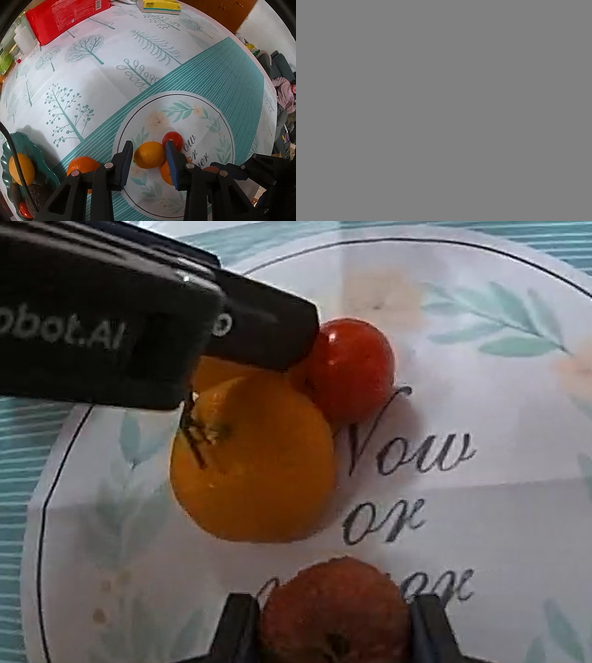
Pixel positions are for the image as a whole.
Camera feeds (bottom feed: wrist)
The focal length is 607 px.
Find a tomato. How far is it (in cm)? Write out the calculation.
Position in the image: (348, 369)
Endpoints: (314, 343), (385, 402)
Size in the image = sqrt((385 - 314)**2 + (402 - 343)**2) = 92 px
True size ~ 2.3 cm
Distance from the camera = focal length * true size / size in the image = 607 * 2.3 / 92 = 15.2 cm
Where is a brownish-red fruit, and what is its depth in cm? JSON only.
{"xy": [334, 640], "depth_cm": 10.9}
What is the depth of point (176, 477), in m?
0.134
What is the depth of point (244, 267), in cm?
20.0
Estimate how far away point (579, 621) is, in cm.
12.8
